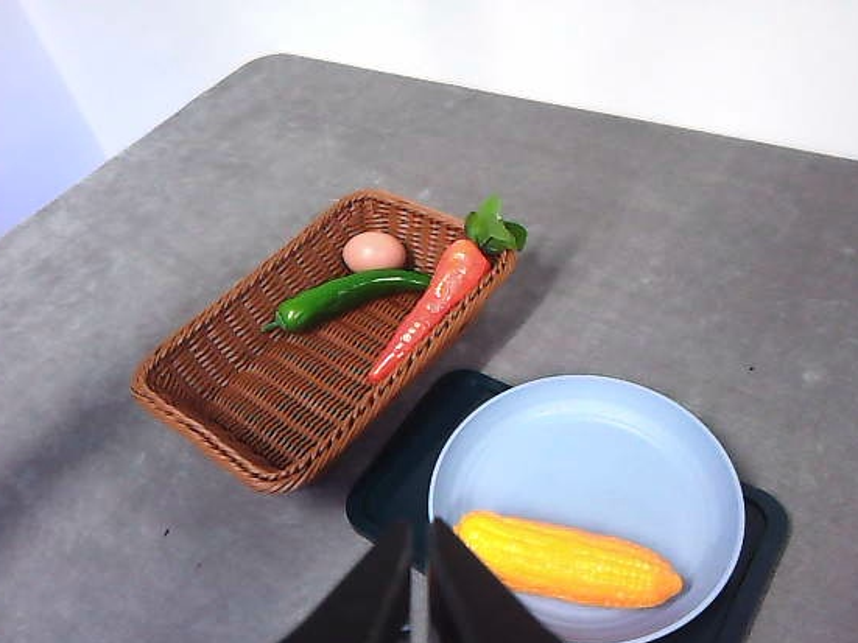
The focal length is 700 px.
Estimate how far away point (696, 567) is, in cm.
43.6
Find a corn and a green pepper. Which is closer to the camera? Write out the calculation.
Corn: pixel (570, 561), depth ≈ 41.6 cm
Green pepper: pixel (346, 296), depth ≈ 61.2 cm
Compare the depths: 41.6 < 61.2
Answer: corn
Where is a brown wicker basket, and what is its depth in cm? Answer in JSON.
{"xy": [249, 396], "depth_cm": 58.9}
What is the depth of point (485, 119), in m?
0.831
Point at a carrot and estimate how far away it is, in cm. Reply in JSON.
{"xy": [430, 305], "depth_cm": 55.9}
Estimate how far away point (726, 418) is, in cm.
51.6
